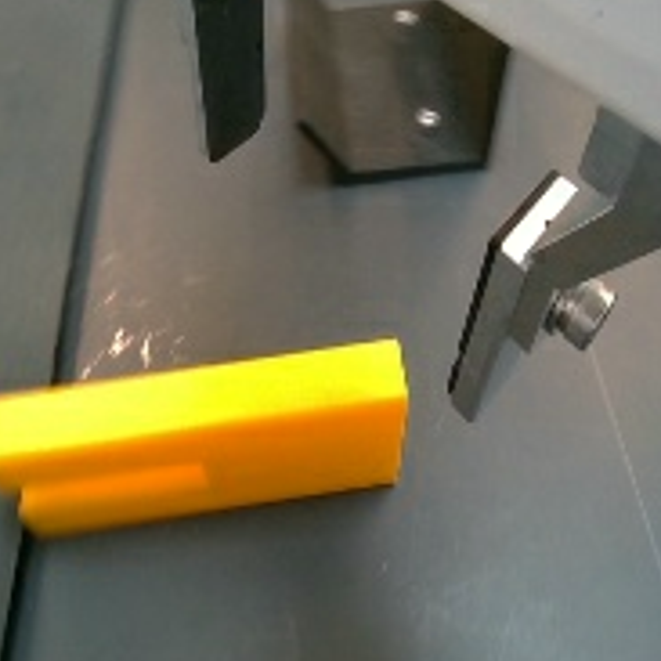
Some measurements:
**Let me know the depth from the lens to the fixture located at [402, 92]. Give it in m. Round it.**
0.34

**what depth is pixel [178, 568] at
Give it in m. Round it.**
0.22

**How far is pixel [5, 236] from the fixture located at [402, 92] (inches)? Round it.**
9

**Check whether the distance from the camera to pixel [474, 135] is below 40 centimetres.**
yes

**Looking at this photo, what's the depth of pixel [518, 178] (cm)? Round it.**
32

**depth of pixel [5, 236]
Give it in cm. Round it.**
26

